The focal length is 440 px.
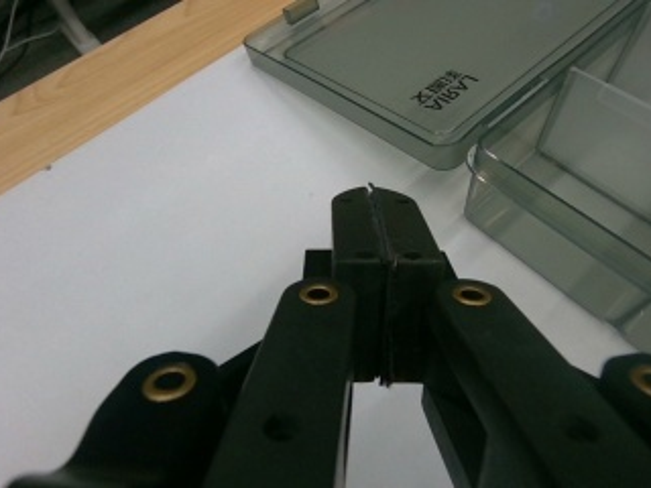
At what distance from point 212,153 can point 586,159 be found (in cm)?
15.5

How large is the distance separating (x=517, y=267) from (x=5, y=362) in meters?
0.188

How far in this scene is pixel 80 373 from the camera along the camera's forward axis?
0.156 metres

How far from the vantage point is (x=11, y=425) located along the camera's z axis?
15.0 centimetres

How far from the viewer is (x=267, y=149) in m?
0.200

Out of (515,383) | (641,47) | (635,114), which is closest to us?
(515,383)

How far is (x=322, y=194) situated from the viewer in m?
0.184

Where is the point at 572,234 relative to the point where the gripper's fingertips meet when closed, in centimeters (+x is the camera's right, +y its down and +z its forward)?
(5.6, -0.5, 1.0)

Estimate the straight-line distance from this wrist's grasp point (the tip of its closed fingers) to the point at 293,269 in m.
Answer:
0.062

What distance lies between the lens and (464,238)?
0.543ft

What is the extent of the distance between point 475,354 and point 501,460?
1.4 centimetres

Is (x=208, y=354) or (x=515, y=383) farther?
(x=208, y=354)

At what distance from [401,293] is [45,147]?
0.787 feet

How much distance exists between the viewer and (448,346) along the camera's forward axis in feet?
0.237

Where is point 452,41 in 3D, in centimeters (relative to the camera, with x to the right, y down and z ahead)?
(6.2, -9.9, 21.3)

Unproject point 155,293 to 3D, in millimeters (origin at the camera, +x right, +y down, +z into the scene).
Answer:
(-64, 19, 169)

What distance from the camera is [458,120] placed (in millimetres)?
168

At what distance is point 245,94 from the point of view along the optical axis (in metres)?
0.219

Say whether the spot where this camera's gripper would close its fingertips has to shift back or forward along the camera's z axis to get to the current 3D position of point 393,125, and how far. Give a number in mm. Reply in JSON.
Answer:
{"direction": "forward", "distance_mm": 51}

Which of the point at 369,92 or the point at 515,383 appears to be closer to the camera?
the point at 515,383

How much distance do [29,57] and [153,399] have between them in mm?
1721

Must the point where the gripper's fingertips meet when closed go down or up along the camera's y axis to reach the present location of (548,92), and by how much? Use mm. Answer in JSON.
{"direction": "up", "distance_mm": 53}

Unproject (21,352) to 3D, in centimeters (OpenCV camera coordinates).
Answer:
(-11.1, 4.0, 16.3)

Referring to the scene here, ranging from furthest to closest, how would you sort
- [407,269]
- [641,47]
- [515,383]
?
[641,47] → [407,269] → [515,383]

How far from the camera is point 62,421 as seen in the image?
0.149 meters

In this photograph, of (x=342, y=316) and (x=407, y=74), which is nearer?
(x=342, y=316)

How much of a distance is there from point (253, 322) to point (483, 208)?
91 millimetres
